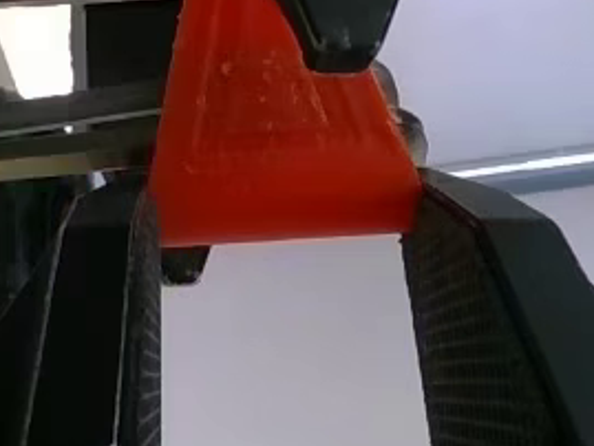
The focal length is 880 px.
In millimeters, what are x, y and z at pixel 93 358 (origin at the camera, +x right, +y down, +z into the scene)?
(-15, 10, 65)

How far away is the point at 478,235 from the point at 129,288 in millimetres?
31

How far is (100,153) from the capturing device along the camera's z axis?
0.368ft

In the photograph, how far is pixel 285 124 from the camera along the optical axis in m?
0.10

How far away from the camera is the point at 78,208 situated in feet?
0.30

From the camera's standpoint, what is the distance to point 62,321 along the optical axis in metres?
0.07

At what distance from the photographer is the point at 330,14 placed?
7.9 cm

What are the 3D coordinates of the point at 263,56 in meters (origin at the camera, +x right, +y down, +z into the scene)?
(-0.004, -0.021, 0.111)

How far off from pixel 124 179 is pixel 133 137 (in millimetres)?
15

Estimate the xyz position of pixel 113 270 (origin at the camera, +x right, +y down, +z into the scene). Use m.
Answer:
(-0.016, 0.004, 0.076)

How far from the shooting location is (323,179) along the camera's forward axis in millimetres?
97

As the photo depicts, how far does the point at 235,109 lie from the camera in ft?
0.34

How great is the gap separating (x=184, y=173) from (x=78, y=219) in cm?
1.4

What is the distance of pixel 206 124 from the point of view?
0.10m

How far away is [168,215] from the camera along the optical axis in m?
0.10

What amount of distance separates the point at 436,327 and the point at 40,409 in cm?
4.5

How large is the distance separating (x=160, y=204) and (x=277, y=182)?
1.3 cm
